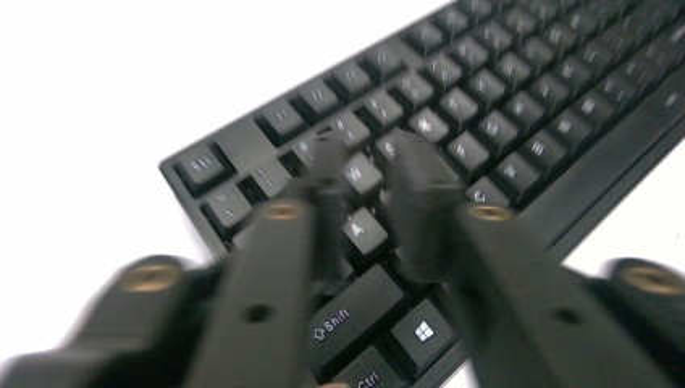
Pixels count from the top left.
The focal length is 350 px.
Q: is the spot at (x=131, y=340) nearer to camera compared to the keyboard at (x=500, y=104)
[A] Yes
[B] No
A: [A]
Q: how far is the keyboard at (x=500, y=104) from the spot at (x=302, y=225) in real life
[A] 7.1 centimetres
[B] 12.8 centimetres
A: [B]
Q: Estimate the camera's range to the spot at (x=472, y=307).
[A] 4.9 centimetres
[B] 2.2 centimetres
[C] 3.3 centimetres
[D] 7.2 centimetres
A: [D]
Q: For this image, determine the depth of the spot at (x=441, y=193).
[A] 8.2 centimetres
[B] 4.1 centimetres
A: [A]
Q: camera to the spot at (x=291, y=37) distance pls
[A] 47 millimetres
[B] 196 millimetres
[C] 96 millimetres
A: [B]
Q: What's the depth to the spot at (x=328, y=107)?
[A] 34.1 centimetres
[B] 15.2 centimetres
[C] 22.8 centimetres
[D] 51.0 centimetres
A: [B]
